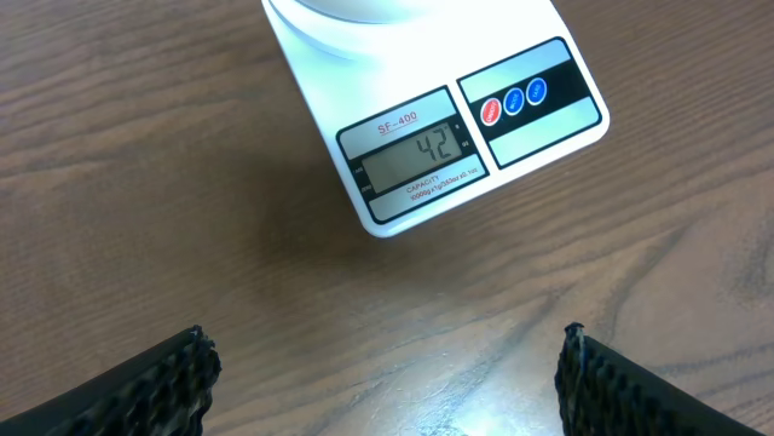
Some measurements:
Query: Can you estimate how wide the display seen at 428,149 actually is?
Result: 2.0 cm.
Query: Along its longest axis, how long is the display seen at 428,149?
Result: 5.1 cm.
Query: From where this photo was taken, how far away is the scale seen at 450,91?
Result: 21.6 cm.
